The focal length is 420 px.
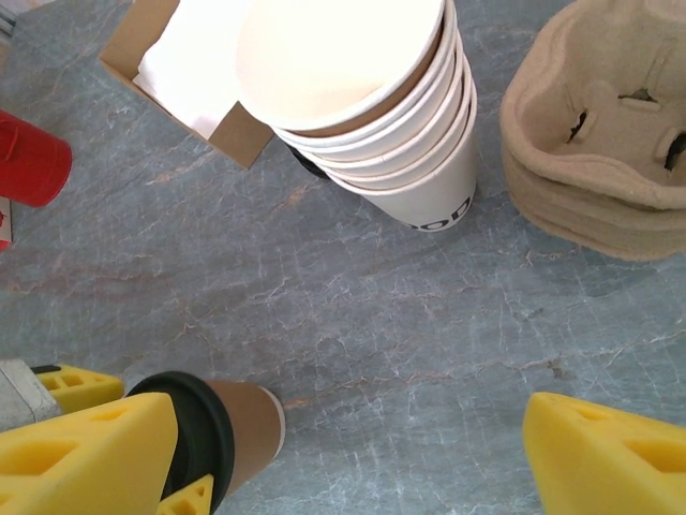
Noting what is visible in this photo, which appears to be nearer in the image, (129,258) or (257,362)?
(257,362)

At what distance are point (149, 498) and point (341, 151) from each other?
127 mm

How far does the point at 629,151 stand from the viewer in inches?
8.47

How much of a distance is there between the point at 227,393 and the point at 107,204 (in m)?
0.30

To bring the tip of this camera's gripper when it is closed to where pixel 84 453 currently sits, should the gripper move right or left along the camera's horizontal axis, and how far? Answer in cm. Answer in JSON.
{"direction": "left", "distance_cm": 4.2}

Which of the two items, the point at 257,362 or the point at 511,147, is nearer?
the point at 511,147

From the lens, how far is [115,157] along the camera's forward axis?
472 millimetres

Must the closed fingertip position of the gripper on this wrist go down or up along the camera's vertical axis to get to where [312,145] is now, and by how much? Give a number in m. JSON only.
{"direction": "up", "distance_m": 0.078}

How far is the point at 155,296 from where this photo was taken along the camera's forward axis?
39.7 centimetres

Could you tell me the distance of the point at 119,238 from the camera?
0.44 metres

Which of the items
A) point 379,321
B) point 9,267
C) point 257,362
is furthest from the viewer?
point 9,267

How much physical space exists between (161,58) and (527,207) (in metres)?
0.41

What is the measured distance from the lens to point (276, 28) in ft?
0.60

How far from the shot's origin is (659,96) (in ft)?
0.70

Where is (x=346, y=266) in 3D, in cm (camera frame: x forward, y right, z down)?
(32.8, 0.0, 1.0)

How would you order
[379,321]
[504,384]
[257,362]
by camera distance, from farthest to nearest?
[257,362] → [379,321] → [504,384]

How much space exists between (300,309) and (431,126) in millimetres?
205

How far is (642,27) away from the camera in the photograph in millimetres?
198

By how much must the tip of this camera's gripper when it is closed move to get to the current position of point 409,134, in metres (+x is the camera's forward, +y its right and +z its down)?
(0.072, 0.024, -0.082)

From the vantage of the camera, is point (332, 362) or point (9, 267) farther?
point (9, 267)

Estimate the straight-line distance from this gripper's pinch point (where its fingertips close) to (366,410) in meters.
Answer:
0.22

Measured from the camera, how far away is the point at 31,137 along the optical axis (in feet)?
1.52

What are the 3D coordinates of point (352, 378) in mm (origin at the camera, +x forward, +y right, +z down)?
(305, 3, 90)

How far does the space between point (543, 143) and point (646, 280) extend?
0.11 m

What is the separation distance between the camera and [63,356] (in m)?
0.43

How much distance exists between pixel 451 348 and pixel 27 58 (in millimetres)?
718

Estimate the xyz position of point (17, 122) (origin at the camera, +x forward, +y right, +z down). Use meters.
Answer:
(0.451, -0.358, -0.142)
